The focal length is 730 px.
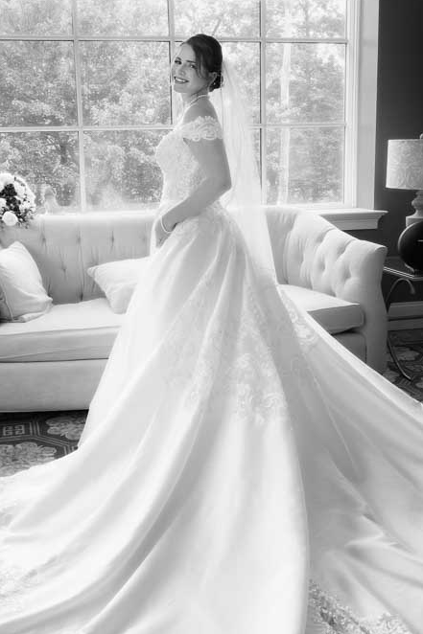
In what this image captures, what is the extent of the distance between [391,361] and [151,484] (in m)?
3.04

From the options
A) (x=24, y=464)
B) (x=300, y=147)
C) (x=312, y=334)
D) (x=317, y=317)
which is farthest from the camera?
(x=300, y=147)

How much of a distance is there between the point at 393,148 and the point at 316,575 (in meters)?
3.42

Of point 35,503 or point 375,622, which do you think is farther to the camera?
point 35,503

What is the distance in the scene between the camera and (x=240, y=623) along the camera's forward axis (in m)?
1.78

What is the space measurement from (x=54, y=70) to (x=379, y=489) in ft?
12.4

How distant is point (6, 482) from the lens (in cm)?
303

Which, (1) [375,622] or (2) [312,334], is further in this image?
(2) [312,334]

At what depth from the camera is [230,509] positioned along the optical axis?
6.63ft

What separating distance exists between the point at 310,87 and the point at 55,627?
14.6 feet

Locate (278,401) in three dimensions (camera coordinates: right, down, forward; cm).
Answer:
(20, 26, 220)

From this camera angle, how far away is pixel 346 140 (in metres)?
5.53

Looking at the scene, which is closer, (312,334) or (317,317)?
(312,334)

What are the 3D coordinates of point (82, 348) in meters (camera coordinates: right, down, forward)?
(-0.67, 0.16, 3.76)

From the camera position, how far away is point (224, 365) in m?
2.32

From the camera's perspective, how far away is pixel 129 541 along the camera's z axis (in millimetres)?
1990

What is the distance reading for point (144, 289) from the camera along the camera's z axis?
8.85 feet

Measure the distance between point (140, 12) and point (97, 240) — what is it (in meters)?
1.69

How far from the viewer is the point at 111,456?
2394 mm

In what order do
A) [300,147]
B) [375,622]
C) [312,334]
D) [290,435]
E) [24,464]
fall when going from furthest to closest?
[300,147]
[24,464]
[312,334]
[290,435]
[375,622]

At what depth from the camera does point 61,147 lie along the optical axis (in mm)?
5016

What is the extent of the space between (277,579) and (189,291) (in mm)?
1087

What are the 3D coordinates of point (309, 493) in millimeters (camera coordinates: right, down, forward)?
(293, 530, 2185)
